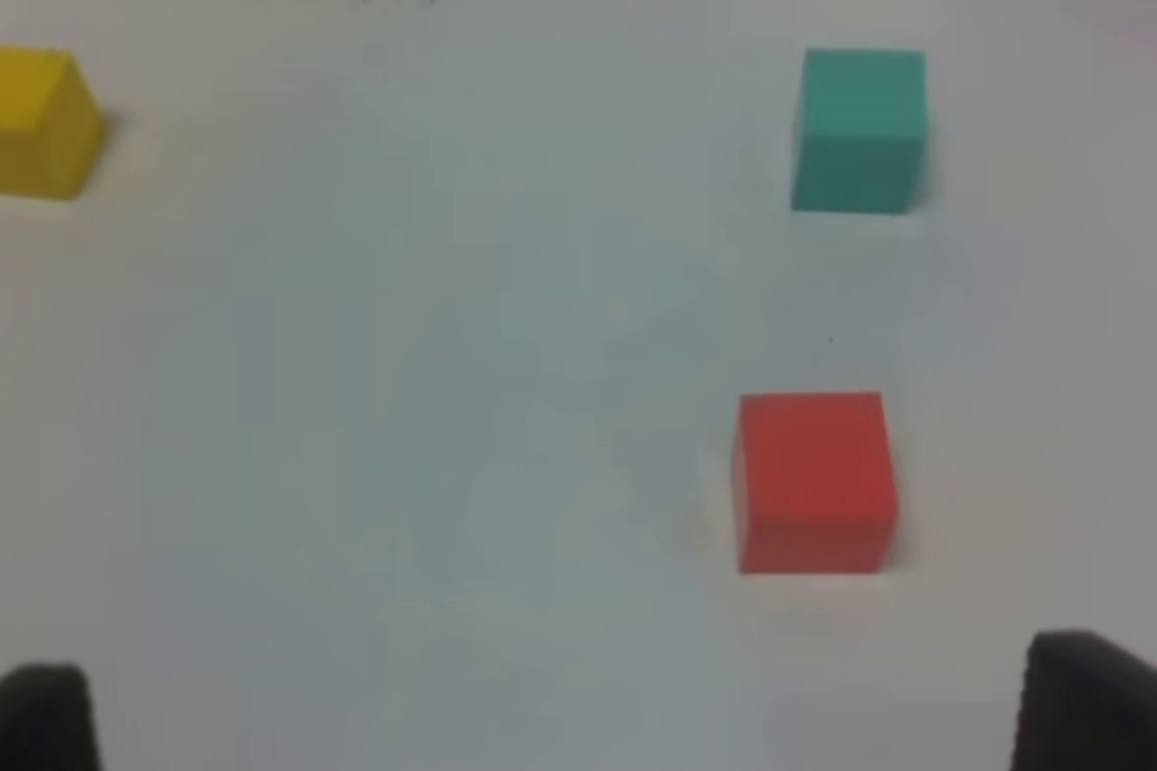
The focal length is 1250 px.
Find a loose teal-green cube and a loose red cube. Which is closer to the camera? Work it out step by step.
Loose teal-green cube: pixel (857, 130), depth ≈ 42.5 cm
Loose red cube: pixel (814, 484), depth ≈ 35.3 cm
Compare the depths: 35.3 < 42.5
Closer: loose red cube
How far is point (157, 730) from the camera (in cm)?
36.1
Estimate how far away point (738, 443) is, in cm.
37.4
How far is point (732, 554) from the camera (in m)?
0.385
